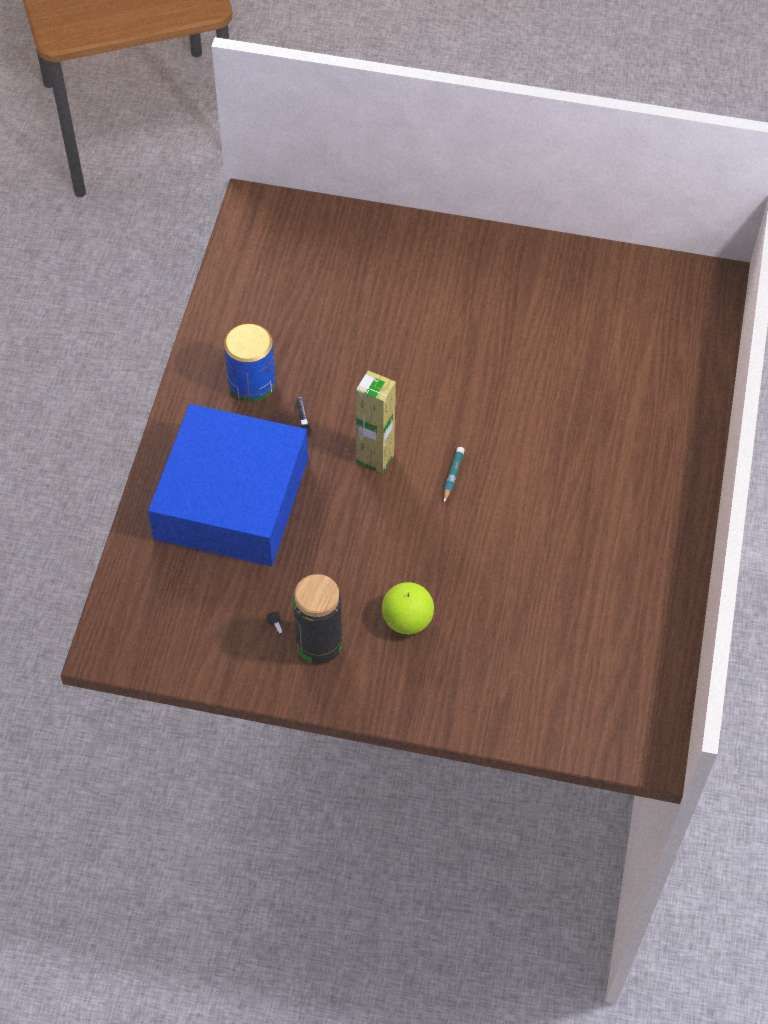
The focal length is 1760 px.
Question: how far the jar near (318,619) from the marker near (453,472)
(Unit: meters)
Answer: Measured in 3D, the distance from the jar near (318,619) to the marker near (453,472) is 0.40 m.

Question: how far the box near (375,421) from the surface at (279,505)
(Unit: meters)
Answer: Measured in 3D, the distance from the box near (375,421) to the surface at (279,505) is 0.19 m.

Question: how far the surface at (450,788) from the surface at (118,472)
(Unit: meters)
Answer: Measured in 3D, the distance from the surface at (450,788) to the surface at (118,472) is 1.01 m.

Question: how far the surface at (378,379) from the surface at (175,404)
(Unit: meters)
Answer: Measured in 3D, the distance from the surface at (378,379) to the surface at (175,404) is 0.38 m.

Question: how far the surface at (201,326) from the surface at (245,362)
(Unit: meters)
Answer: Measured in 3D, the distance from the surface at (201,326) to the surface at (245,362) is 0.20 m.

